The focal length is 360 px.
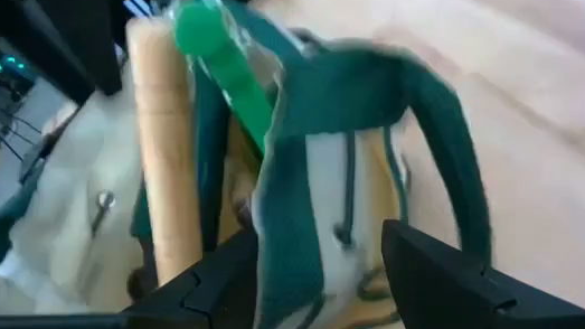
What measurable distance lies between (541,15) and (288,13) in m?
0.242

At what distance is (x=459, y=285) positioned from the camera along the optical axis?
0.066 metres

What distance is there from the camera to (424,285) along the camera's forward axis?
8.0 centimetres

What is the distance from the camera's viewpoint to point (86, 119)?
18.7cm

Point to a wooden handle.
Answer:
(166, 133)

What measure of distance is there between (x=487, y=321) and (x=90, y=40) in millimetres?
197

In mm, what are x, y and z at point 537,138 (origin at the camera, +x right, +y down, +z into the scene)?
(135, -15, 201)

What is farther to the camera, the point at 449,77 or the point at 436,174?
the point at 449,77

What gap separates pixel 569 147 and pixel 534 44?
0.077m

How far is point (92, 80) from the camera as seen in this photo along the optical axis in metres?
0.181

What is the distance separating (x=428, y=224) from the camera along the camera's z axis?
210mm

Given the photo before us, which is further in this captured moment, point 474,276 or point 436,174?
point 436,174

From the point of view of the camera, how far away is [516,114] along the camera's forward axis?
0.214m

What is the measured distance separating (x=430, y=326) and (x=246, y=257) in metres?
0.042

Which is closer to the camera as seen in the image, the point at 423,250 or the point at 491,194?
the point at 423,250

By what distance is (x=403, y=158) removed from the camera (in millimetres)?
237

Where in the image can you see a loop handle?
[451,156]

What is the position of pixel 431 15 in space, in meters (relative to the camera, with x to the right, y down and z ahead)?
(0.109, -0.117, 0.287)

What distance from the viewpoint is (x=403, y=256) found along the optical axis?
90 mm
